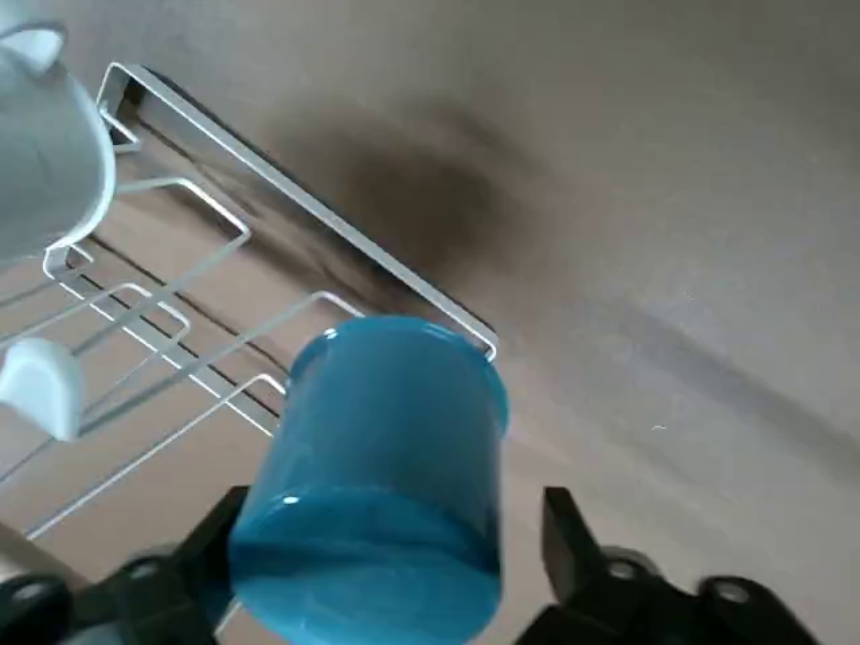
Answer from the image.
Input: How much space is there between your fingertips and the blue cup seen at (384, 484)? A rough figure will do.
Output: 0.05 m.
